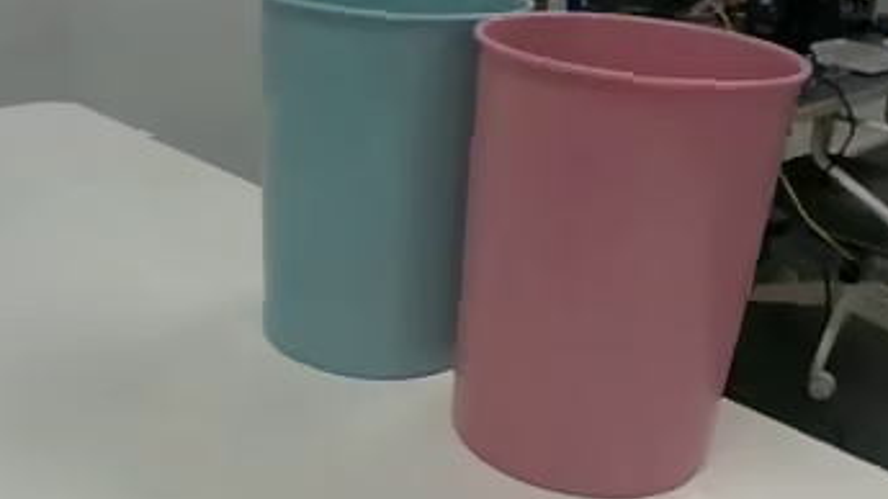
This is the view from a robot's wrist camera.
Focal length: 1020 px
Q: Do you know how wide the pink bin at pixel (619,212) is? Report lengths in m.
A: ~0.141m
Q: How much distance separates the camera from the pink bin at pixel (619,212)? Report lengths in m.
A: ~0.456m
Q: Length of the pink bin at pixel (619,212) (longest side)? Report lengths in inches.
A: ~10.4in
